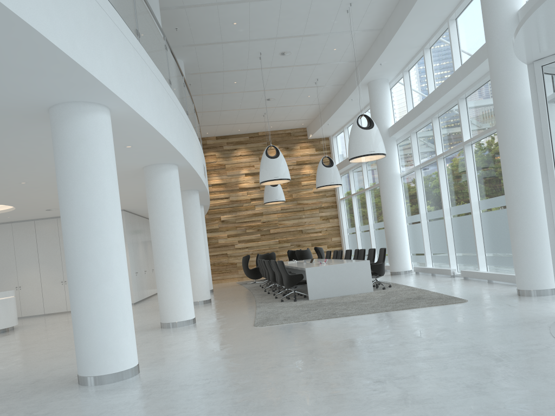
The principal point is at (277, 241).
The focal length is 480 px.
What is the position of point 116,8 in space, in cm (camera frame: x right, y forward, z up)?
(-191, 570, 276)

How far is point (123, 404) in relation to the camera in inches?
172

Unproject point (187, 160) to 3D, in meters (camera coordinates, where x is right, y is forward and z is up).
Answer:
(-1.71, 9.17, 1.55)

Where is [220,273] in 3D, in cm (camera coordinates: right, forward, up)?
(-258, 2186, -148)

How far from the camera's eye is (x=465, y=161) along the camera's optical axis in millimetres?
11174

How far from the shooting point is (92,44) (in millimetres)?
4703

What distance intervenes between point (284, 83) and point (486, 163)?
7.88 meters

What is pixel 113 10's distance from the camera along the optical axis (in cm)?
542

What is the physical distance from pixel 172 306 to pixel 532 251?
629cm

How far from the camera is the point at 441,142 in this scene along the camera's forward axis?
1273 centimetres

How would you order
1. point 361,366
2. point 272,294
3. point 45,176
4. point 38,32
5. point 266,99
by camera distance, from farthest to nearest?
point 266,99
point 272,294
point 45,176
point 361,366
point 38,32

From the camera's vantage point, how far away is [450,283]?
10.9 m

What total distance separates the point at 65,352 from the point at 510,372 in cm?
648

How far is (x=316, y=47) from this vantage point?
527 inches

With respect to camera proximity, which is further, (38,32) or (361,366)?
(361,366)

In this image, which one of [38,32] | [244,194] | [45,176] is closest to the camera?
[38,32]

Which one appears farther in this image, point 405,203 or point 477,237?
point 405,203

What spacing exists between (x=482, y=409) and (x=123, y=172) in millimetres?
8060

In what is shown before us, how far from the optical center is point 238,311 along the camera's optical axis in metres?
10.4

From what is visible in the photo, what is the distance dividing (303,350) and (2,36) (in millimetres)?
4287

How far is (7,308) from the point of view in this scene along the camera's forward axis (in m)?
11.8

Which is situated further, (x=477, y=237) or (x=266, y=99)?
(x=266, y=99)

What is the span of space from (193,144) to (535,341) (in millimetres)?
7698
